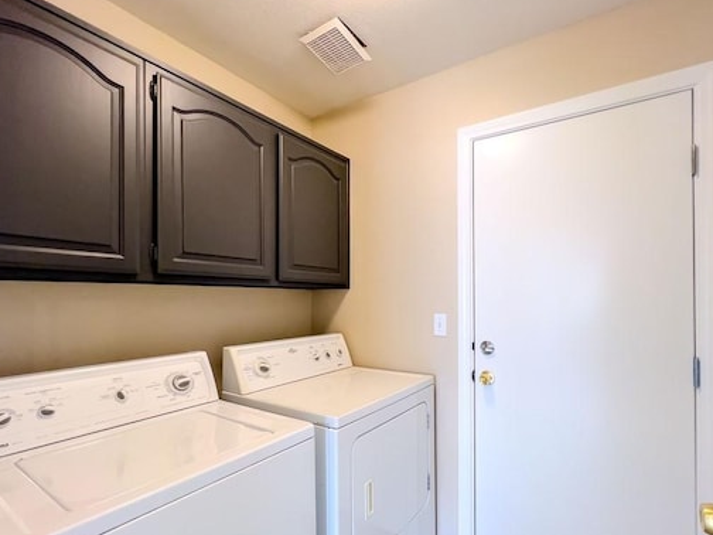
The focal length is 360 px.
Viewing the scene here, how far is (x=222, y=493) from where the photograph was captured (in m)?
0.92

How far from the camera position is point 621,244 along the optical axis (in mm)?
1382

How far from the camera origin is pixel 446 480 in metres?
1.75

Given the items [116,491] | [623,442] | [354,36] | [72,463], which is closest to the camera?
[116,491]

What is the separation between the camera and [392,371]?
198 cm

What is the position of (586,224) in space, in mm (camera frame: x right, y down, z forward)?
(981, -177, 1471)

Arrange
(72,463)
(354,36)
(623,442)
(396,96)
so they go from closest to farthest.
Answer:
(72,463)
(623,442)
(354,36)
(396,96)

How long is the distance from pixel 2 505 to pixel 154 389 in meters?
0.57

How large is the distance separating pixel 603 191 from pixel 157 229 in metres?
1.72

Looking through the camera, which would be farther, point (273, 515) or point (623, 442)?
point (623, 442)

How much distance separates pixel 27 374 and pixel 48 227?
52 cm

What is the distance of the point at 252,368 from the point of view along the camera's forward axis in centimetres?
166

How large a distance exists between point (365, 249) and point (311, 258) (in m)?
0.36

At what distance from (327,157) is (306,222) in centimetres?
43

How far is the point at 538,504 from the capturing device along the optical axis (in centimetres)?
149

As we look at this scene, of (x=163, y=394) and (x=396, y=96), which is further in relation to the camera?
(x=396, y=96)

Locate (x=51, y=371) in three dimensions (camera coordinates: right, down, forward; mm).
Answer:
(-985, 348, 1241)

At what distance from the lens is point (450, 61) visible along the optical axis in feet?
6.16

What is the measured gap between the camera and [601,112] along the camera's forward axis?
4.83 feet

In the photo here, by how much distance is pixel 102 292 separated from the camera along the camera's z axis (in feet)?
4.96

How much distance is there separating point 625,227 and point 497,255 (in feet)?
1.71

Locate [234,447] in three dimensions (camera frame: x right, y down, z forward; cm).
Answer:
(-34, 52, 102)

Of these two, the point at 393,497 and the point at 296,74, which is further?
the point at 296,74
